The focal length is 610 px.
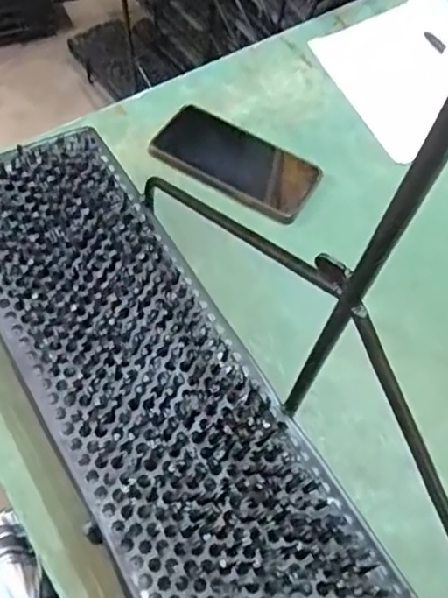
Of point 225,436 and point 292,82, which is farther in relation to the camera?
point 292,82

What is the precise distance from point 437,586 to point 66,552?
0.259 metres

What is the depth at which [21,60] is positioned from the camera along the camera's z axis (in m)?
1.530

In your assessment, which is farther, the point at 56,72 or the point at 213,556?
the point at 56,72

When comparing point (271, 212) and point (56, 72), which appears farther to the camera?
point (56, 72)

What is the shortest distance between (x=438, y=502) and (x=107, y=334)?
240 mm

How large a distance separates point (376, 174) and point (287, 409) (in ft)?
0.927

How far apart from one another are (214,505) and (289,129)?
412 millimetres

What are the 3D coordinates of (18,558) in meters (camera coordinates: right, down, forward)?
(-0.159, 0.201, 0.480)

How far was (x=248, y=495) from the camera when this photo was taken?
38.9cm

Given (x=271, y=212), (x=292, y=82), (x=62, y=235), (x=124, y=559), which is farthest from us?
(x=292, y=82)

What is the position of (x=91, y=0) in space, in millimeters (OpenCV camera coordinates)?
(-387, -873, 1788)

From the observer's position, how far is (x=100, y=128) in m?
0.627

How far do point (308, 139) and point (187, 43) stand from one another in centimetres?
87.8

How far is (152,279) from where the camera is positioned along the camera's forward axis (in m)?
0.454

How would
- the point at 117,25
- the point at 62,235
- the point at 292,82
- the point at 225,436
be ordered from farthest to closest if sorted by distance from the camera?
the point at 117,25 > the point at 292,82 > the point at 62,235 > the point at 225,436

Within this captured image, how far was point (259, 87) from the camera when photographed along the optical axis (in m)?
0.675

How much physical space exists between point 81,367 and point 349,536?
0.207m

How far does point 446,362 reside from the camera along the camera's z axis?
523 millimetres

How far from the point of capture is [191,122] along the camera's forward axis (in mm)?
627

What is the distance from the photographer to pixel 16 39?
1580 mm

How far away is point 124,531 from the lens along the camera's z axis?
0.376 m

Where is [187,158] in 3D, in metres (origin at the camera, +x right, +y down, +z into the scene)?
(-0.035, -0.138, 0.598)
